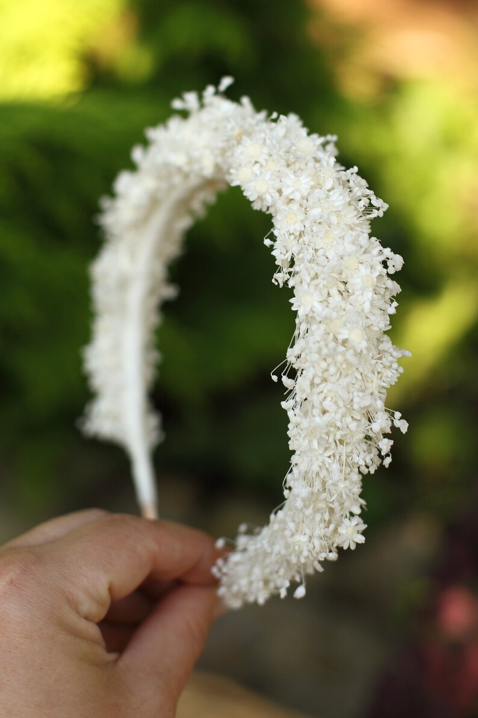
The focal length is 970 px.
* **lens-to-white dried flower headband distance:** 278 mm
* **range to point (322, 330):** 278 mm
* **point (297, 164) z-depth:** 293 mm
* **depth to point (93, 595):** 301 mm
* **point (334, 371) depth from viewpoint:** 280 mm
